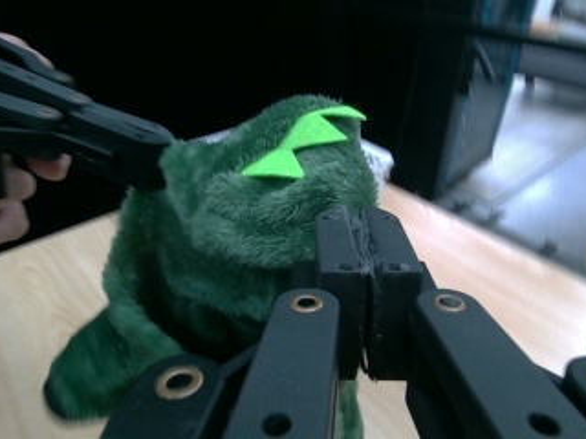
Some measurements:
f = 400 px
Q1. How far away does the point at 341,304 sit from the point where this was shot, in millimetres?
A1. 78 millimetres

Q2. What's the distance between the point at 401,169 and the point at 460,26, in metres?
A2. 0.580 metres

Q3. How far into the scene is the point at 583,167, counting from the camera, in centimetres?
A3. 203.6 centimetres

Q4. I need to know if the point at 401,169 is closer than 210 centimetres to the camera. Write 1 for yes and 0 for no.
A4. 1

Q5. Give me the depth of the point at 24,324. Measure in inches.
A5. 16.2 inches

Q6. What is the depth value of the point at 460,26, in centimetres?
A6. 124.9 centimetres

